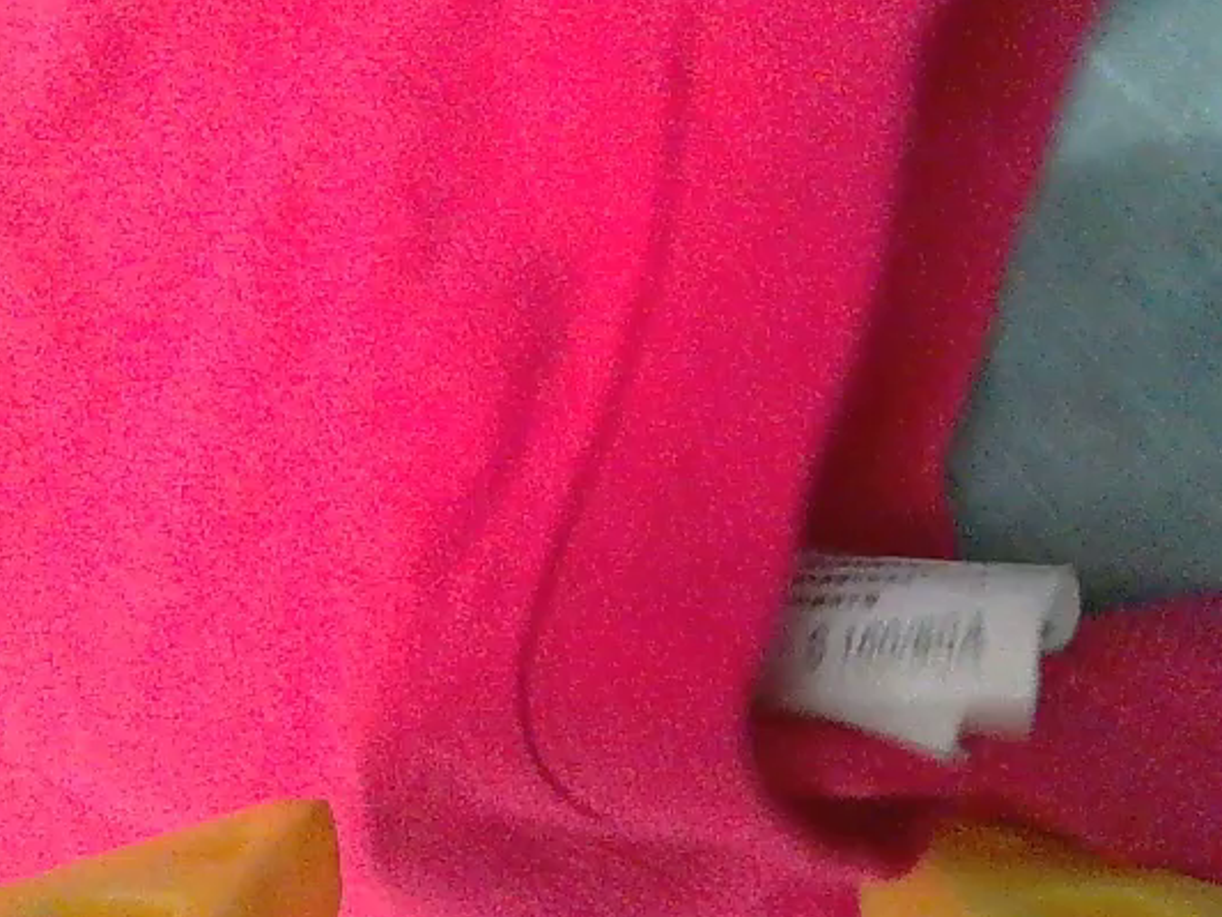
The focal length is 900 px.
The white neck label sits 3 inches from the camera.
